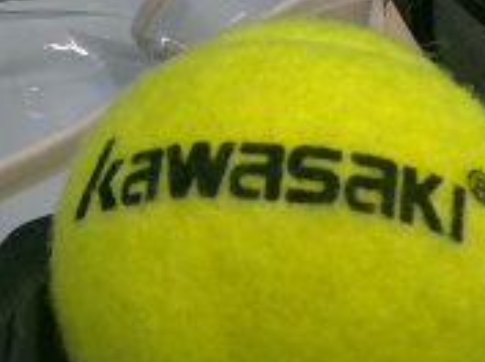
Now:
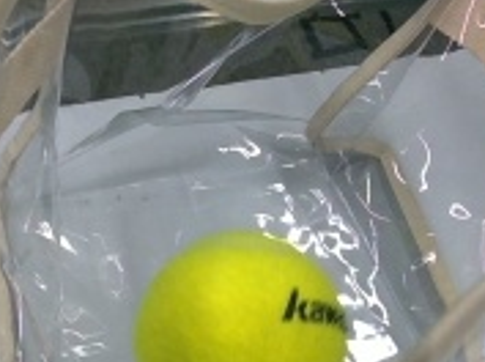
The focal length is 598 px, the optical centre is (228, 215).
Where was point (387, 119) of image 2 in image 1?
[212, 29]
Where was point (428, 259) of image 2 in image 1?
hidden
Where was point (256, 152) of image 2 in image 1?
[85, 52]
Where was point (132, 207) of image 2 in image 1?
out of view
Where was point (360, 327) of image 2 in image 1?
hidden
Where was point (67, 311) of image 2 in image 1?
out of view
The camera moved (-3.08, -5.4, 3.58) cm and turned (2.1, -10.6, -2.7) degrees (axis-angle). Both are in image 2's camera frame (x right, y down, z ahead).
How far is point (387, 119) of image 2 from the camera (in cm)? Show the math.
Match in image 1: (212, 29)
Lens distortion: small
Without the rotation = (212, 29) rotated by (-2.1, 10.6, 2.7) degrees = (331, 53)
Parallax in y = 53 − 119 = -66 px
Pixels from centre = 53 − 215 = -162 px
Depth = (focal length × move down − pixels from centre × move ahead) ÷ parallax = (598 × (-5.4) − (-162) × 3.58) ÷ (-66) = (-3229.2 − (-579.96)) ÷ (-66) = -2649.24 ÷ (-66) = 40.1 cm
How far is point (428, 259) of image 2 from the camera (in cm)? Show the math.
Match in image 1: hidden, so can't triangulate
Estimated depth ≈ 35.4 cm
